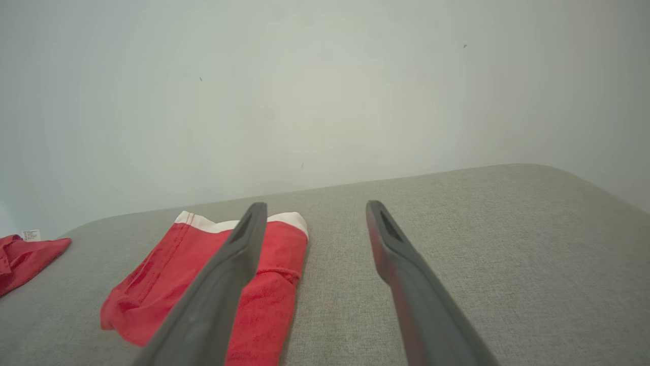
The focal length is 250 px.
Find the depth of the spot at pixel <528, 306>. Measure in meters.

0.199

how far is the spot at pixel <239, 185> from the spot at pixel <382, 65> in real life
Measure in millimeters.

457

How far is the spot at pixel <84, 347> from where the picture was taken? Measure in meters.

0.237

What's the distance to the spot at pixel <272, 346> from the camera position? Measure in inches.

7.3

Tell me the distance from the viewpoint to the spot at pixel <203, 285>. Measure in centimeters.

6.9

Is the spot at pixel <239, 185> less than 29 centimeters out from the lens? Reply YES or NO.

NO

